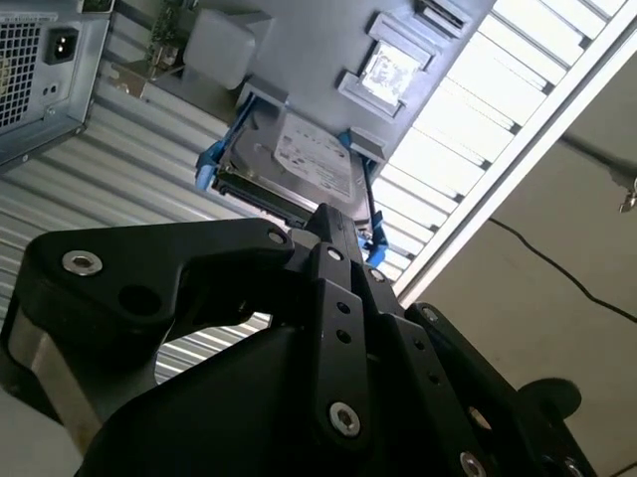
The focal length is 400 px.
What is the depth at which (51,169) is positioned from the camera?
1.222 ft

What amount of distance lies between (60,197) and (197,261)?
0.382 m

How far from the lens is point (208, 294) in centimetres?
9.7

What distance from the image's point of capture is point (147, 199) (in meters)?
0.389

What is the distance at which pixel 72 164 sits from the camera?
370 millimetres

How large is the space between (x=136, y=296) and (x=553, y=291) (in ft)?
5.574

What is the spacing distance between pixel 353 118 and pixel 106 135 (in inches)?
8.82

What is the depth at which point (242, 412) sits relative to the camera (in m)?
0.064

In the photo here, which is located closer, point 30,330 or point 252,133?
point 30,330

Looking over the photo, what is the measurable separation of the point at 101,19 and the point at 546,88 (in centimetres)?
36.3

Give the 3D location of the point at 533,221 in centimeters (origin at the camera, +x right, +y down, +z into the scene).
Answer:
(73.0, -5.7, 132.0)

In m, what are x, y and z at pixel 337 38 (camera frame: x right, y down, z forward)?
(0.016, -0.157, 0.306)

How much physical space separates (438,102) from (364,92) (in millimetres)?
69

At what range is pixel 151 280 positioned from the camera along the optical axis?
0.074 meters

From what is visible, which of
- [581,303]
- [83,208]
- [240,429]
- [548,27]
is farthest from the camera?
[581,303]

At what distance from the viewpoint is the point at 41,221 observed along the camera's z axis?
1.321 ft

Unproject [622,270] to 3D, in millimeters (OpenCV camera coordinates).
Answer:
(1116, 121, 1425)

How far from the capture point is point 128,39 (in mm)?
315

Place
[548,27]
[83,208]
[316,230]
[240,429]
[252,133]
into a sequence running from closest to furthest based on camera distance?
[240,429]
[316,230]
[252,133]
[548,27]
[83,208]

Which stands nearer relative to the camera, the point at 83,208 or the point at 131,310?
the point at 131,310

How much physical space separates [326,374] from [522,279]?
1.580 metres

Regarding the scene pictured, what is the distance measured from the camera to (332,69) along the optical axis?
0.318 meters

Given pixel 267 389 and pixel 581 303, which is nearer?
pixel 267 389
